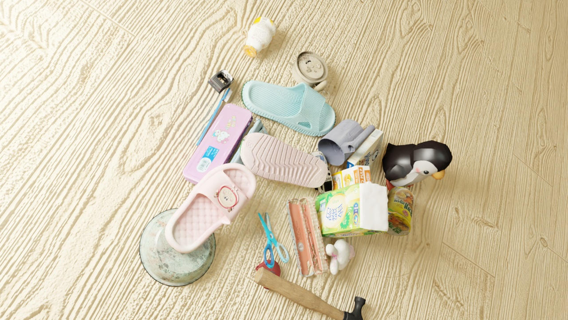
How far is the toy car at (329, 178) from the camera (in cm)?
103.1
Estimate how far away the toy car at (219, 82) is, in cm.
94.0
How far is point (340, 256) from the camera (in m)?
0.978
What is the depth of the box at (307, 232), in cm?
96.0
